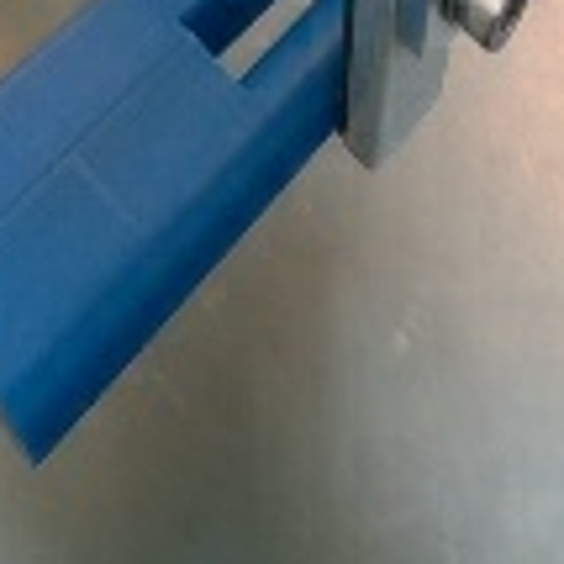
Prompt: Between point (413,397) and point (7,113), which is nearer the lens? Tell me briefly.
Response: Point (7,113) sits closer.

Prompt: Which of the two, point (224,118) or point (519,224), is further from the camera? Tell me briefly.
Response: Point (519,224) is further away.

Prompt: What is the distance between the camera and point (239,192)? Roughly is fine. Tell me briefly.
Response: Point (239,192) sits about 13 centimetres away.

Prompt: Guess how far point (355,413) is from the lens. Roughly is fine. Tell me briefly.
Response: Looks like 18 centimetres.

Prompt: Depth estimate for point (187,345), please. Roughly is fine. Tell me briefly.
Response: Around 18 centimetres.

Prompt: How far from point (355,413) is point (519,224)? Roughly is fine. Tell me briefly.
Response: Looks like 6 centimetres.

